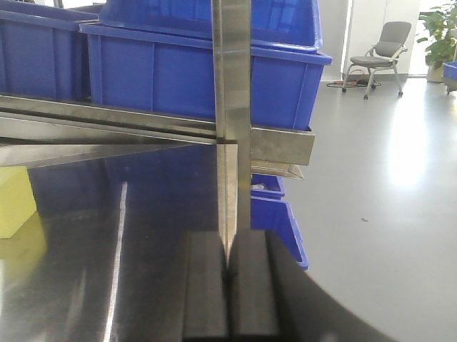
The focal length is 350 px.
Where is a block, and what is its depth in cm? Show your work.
Location: (14, 199)
Endpoints: (18, 166), (18, 229)
Span in pixels = 229 − 166 = 63 px
Real span ≈ 6.9 cm
Depth = focal length × real span ÷ span in pixels = 350 × 6.9 ÷ 63 = 38.3 cm
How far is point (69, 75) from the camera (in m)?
0.696
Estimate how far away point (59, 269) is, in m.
0.321
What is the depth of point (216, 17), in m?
0.565
